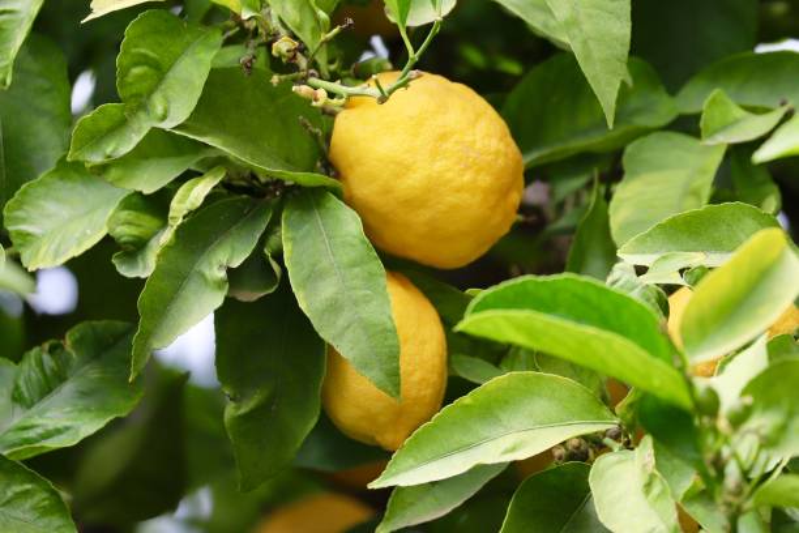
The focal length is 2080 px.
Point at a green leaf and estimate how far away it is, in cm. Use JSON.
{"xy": [498, 427], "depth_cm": 74.9}
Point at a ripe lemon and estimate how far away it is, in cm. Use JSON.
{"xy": [430, 171], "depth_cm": 81.9}
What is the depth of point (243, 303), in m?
0.851
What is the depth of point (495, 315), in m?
0.642
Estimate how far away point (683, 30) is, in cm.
101.6
